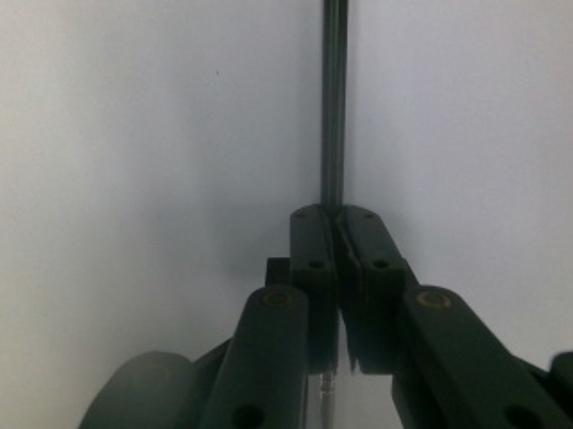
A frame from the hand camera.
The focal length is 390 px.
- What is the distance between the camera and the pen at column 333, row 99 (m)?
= 0.10
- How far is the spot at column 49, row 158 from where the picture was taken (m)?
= 0.11
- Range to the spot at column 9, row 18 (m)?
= 0.10
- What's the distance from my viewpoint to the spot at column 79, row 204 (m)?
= 0.11
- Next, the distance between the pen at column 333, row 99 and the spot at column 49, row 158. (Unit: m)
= 0.08
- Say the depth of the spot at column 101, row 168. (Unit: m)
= 0.11
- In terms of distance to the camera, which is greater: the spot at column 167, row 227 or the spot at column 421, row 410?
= spot at column 167, row 227
